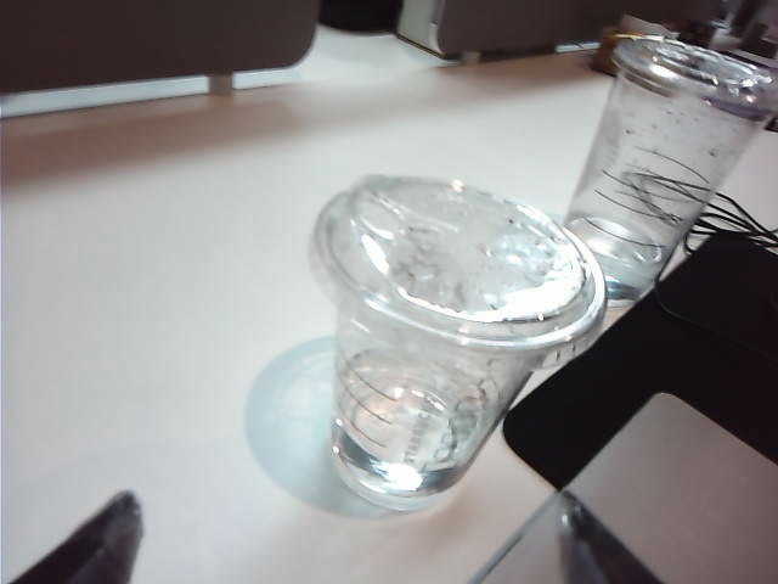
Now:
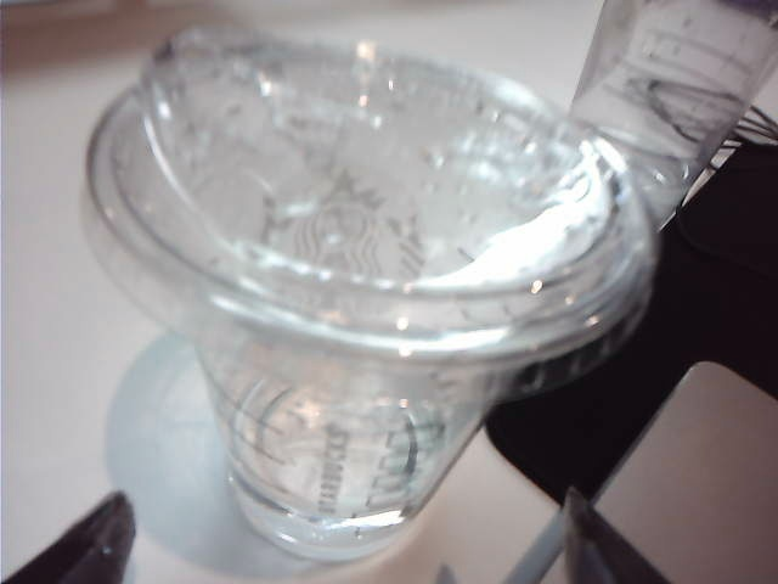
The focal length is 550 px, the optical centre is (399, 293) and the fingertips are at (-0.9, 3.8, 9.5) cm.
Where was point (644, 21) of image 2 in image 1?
[628, 142]
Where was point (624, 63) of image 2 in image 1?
[613, 171]
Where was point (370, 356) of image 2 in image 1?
[444, 342]
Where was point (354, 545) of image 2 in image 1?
[414, 501]
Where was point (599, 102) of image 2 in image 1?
[593, 200]
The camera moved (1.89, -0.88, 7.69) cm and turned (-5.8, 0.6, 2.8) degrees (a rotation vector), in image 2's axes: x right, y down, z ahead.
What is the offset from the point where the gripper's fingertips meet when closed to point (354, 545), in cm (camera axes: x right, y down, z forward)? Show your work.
In image 1: (414, 501)
Lens distortion: small
Without the rotation = (414, 501) rotated by (5.8, -0.6, -2.8) degrees = (416, 439)
Shift in y = 439 - 545 = -106 px
Pixels from centre = 439 - 293 = 146 px
Depth = (focal length * move down - pixels from centre * move ahead) / shift = (550 * (-0.88) - 146 * 7.69) / (-106) = (-484 - 1122.74) / (-106) = -1606.74 / (-106) = 15.2 cm
Right of the camera = (x - centre x) * depth / focal length = (354 - 399) * 15.2 / 550 = -1.2 cm
Down from the camera = (y - centre y) * depth / focal length = (545 - 293) * 15.2 / 550 = 7.0 cm
Offset = (right, down, depth) - fingertips = (-1.2, 7.0, 15.2) - (-0.9, 3.8, 9.5) = (-0.3, 3.2, 5.7) cm
Would closing now pinch that exact spot? no
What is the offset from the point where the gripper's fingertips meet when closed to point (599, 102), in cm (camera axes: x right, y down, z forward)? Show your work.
In image 1: (593, 200)
Lens distortion: small
Without the rotation = (593, 200) rotated by (5.8, -0.6, -2.8) degrees = (585, 132)
Shift in y = 132 - 102 = 30 px
Pixels from centre = 132 - 293 = -161 px
Depth = (focal length * move down - pixels from centre * move ahead) / shift = (550 * (-0.88) - (-161) * 7.69) / 30 = (-484 - (-1238.09)) / 30 = 754.09 / 30 = 25.1 cm
Right of the camera = (x - centre x) * depth / focal length = (599 - 399) * 25.1 / 550 = 9.1 cm
Down from the camera = (y - centre y) * depth / focal length = (102 - 293) * 25.1 / 550 = -8.7 cm
Offset = (right, down, depth) - fingertips = (9.1, -8.7, 25.1) - (-0.9, 3.8, 9.5) = (10.0, -12.5, 15.6) cm
Would closing now pinch that exact spot? no
